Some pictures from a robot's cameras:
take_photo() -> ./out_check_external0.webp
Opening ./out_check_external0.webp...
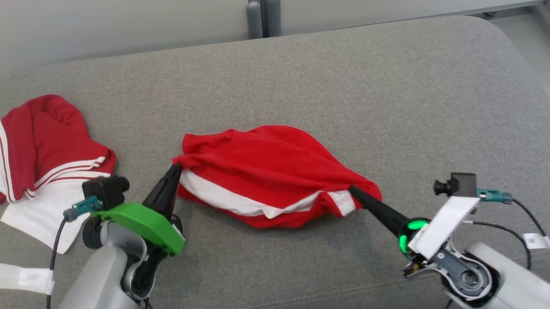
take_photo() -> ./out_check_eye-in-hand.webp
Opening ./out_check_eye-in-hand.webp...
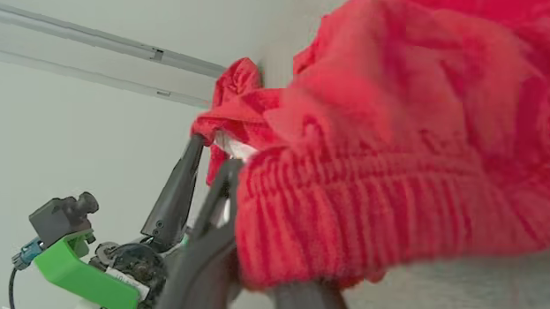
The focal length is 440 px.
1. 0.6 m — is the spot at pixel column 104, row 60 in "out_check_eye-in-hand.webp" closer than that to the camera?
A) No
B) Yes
A
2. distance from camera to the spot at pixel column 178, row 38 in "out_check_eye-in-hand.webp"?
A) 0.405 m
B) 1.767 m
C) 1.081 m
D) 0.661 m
C
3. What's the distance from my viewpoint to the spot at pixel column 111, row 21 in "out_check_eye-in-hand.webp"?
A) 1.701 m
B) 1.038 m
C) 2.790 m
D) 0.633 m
B
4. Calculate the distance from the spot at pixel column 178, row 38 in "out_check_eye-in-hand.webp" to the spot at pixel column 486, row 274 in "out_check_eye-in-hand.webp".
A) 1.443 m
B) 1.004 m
B
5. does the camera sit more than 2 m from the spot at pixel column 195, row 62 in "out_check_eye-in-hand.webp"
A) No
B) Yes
A
